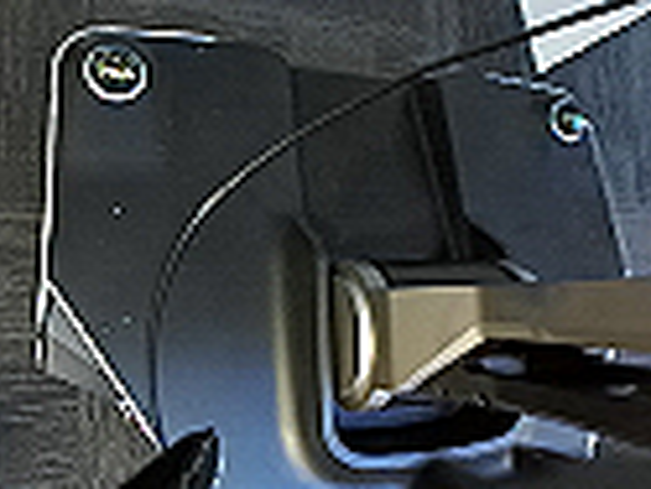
**What's the distance from my viewpoint to point 315,257?
1: 0.87 m
2: 0.28 m
3: 0.60 m
4: 0.41 m**
4: 0.41 m

**What is the depth value of point 622,49?
1: 1.17 m
2: 0.64 m**
1: 1.17 m

**depth from camera for point 75,75
1: 0.40 m
2: 0.25 m**
1: 0.40 m

**camera distance: point 7,387 less than point 273,278?
1: No
2: Yes**
1: No

**Point 106,137 — depth?
1: 0.19 m
2: 0.40 m**
2: 0.40 m

